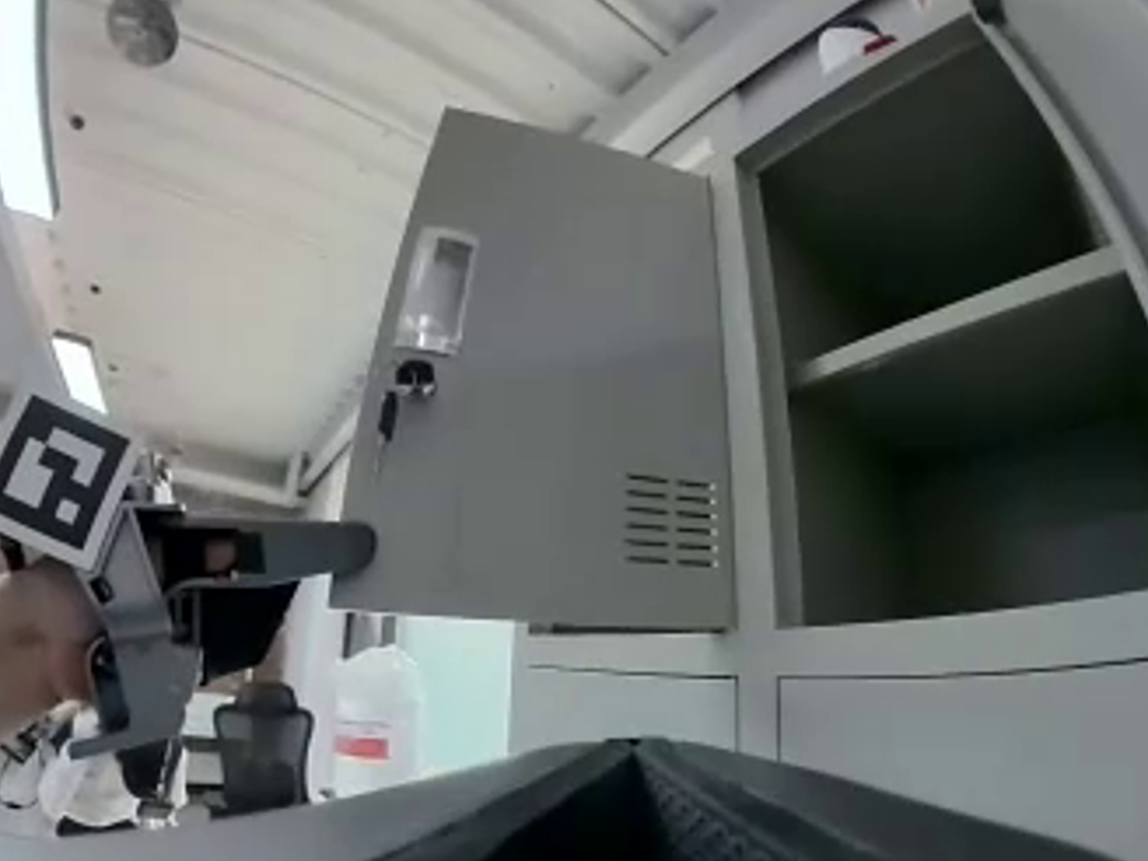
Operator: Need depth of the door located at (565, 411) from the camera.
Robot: 338 mm
